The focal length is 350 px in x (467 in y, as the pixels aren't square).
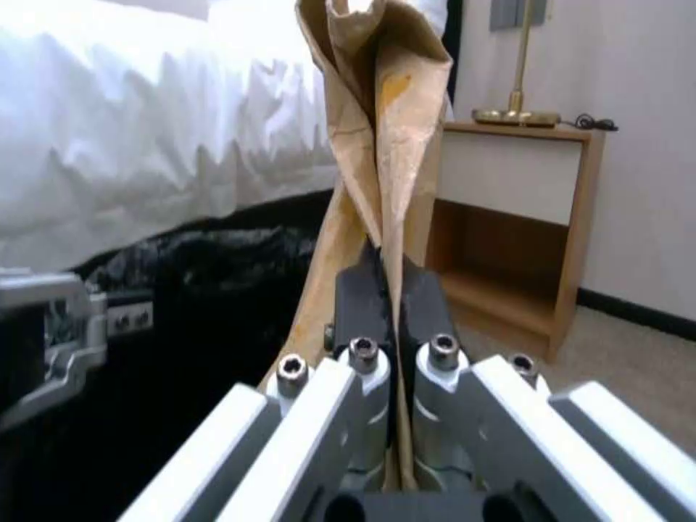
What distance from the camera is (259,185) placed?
24.66 inches

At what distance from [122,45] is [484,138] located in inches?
31.42

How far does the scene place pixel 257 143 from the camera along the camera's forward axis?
0.597 meters

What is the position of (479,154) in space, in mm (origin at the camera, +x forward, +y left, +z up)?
(936, -343, 213)

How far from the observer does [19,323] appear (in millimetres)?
124

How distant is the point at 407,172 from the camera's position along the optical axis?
0.122 metres

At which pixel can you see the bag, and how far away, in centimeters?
(384, 109), 13.5 centimeters

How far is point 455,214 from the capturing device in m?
1.228

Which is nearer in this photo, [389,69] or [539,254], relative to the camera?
[389,69]

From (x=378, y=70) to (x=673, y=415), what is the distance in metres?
0.984

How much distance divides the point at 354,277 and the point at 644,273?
129.8 centimetres

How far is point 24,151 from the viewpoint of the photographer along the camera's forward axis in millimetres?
363

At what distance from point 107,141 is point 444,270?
1.013 meters

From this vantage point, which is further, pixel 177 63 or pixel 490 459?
pixel 177 63

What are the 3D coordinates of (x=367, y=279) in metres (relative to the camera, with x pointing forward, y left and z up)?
(0.122, -0.006, -0.004)

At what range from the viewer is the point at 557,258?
3.759 ft

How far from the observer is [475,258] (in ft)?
4.339

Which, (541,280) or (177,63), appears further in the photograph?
(541,280)
